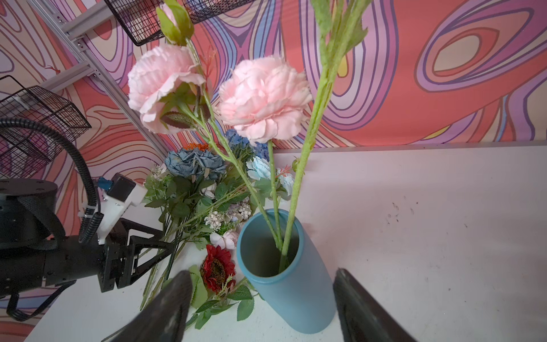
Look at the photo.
Query: Give the along-axis distance from the fingertip plane to the blue vase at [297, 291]. Give it in metres.
Result: That'd be 0.061 m.
Query: For the next grasp on the blue vase, shift left or shift right?
Result: right
Query: In the wrist cam, what up/down offset separates the end effector's pointing axis from the blue vase (metres)?
Result: Estimate: 0.105 m down.
